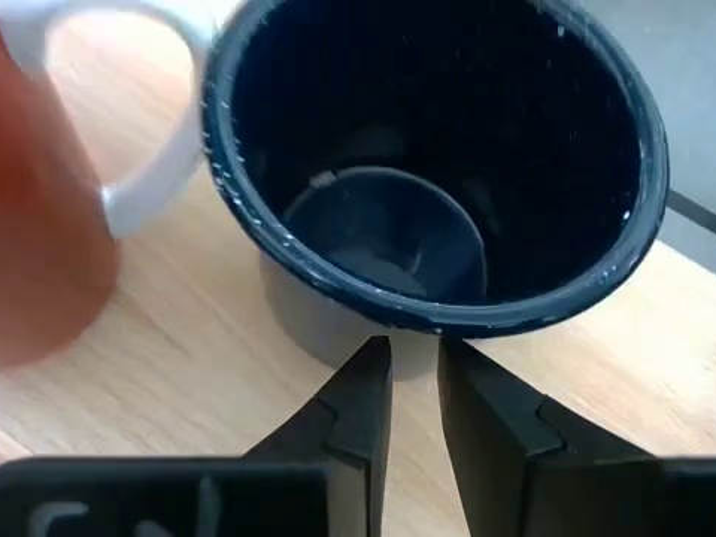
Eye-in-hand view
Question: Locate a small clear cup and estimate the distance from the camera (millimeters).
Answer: can't see any small clear cup

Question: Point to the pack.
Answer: not found

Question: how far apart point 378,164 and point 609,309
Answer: about 112 mm

